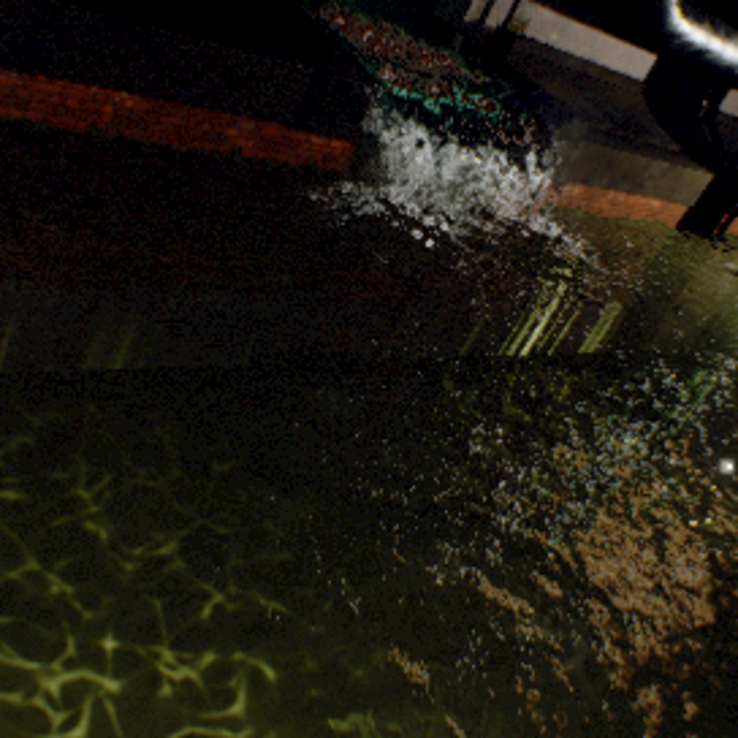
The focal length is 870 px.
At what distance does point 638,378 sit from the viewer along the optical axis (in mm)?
18577

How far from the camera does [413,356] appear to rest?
1414 centimetres

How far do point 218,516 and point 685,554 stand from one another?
7503 millimetres

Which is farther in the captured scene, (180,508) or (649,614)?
(649,614)

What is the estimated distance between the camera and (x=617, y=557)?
44.3 ft

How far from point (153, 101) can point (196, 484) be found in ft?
15.2

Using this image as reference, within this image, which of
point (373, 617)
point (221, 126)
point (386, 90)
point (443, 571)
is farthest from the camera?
point (443, 571)

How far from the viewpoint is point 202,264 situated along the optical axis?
10316mm

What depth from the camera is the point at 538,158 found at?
12250mm

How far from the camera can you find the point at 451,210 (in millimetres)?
11267

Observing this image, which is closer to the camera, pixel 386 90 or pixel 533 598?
pixel 386 90

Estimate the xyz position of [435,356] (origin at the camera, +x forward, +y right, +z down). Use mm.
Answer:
(14498, 1137, -256)

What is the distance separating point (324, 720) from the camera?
9.31 meters

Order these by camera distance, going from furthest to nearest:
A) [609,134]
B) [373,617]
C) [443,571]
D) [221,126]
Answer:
[609,134] > [443,571] > [373,617] > [221,126]

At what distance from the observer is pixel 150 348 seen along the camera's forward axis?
35.4 feet

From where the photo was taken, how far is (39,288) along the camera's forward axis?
932 cm

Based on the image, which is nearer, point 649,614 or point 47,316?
point 47,316

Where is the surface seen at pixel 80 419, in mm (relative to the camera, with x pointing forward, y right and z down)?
(10298, -3328, 537)

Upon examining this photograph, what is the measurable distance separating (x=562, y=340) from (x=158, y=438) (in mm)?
8680

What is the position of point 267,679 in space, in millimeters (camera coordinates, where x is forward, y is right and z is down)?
(9399, -1041, 3207)

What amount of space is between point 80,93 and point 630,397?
1325 centimetres

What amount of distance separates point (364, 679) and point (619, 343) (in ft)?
34.4

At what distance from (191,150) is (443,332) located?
6141 millimetres
